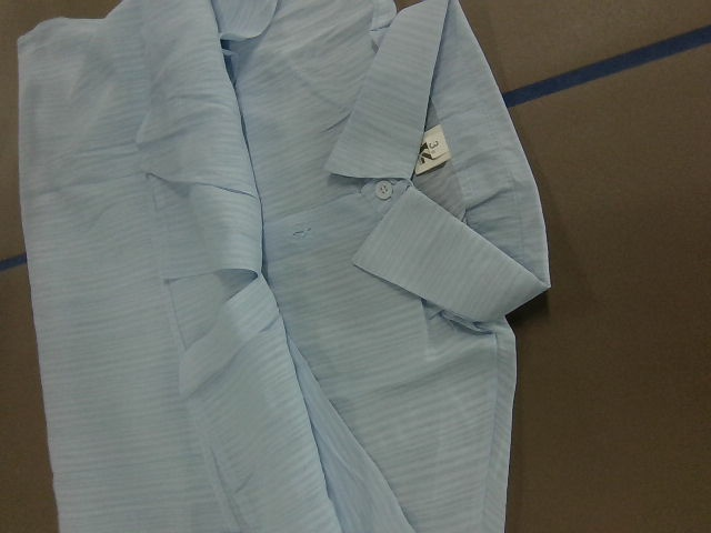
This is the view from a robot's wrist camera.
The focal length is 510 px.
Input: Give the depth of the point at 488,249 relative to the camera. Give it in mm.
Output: 302 millimeters
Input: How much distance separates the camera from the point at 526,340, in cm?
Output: 30 centimeters
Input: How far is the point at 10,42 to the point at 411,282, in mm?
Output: 477 millimeters
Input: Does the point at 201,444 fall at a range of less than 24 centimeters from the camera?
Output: No
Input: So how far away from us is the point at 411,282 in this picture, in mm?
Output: 322 millimeters
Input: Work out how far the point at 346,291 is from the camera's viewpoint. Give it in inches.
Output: 13 inches
